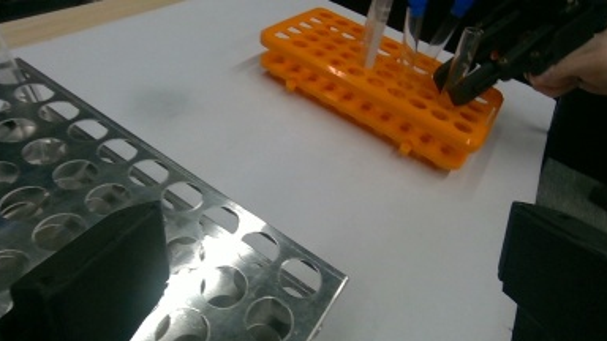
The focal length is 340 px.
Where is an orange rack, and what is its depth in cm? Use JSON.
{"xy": [386, 95], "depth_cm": 31.4}
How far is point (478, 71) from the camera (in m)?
0.292
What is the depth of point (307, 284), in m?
0.154
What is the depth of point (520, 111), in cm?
43.9
